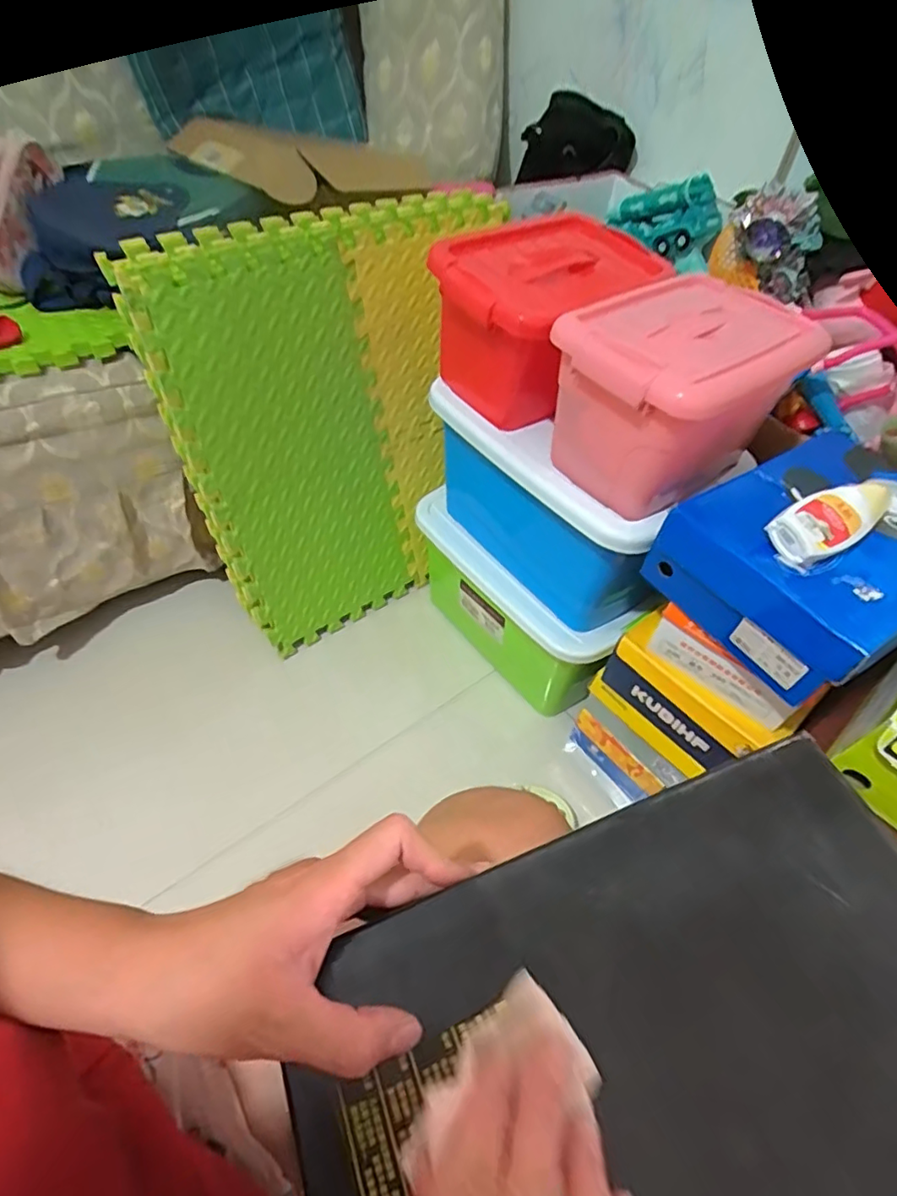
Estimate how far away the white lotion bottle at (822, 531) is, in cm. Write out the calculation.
Edge pixels: (770, 544), (896, 484)
Real size ≈ 13.2 cm
Apparent size = √((896 − 770)² + (544 − 484)²) = 140 px
Focal length ≈ 580 px
Depth = focal length × real size ÷ apparent size = 580 × 13.2 ÷ 140 = 54.7 cm
